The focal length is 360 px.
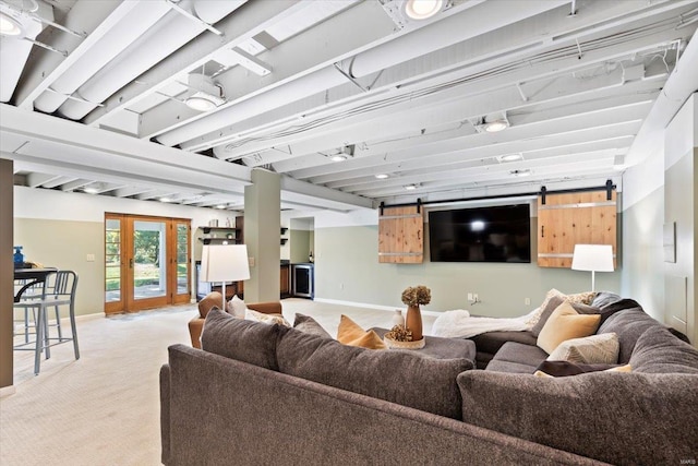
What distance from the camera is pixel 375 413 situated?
46.0 inches

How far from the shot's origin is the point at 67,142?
3055 mm

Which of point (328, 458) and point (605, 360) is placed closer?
point (328, 458)

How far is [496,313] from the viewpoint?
6.40 meters

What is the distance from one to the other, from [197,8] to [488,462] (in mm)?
2108

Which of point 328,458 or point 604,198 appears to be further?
point 604,198

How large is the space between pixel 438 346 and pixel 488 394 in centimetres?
198

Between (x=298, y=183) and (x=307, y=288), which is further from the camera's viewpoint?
(x=307, y=288)

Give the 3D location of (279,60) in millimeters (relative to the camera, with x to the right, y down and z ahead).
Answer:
(-431, -1072, 2209)

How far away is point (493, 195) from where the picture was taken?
633 cm

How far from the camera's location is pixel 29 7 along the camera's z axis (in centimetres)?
161

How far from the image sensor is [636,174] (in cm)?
443

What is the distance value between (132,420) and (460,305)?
18.2ft

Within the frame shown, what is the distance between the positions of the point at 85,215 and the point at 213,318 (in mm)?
6268

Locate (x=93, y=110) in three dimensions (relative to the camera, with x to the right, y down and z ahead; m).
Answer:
(-2.19, -1.05, 3.04)

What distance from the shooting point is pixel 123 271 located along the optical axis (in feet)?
23.4

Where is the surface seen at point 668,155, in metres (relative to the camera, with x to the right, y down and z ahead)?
(2.45, -0.60, 2.73)

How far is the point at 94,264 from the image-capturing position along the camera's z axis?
22.0 ft

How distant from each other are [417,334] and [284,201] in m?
4.08

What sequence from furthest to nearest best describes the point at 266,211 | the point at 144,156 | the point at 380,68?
1. the point at 266,211
2. the point at 144,156
3. the point at 380,68

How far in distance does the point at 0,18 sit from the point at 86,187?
18.5 feet

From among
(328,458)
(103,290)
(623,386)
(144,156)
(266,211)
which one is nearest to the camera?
(623,386)

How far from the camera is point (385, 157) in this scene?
436cm
